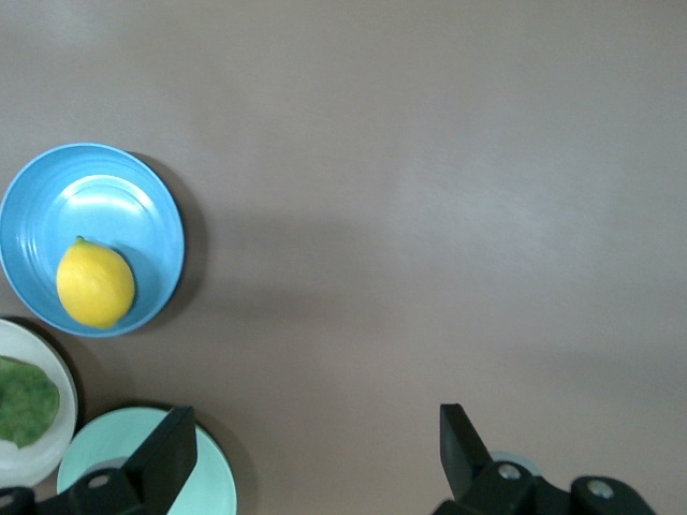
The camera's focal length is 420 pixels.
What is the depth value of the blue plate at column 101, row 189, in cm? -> Its depth is about 43.2cm.
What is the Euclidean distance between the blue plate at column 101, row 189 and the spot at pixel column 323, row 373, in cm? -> 30.3cm or so.
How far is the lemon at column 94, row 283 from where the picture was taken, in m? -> 0.384m from the camera.
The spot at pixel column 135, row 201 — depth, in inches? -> About 16.9in from the camera.
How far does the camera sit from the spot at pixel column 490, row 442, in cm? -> 42.9cm, roughly.
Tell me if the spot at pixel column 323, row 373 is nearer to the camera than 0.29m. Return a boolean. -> False
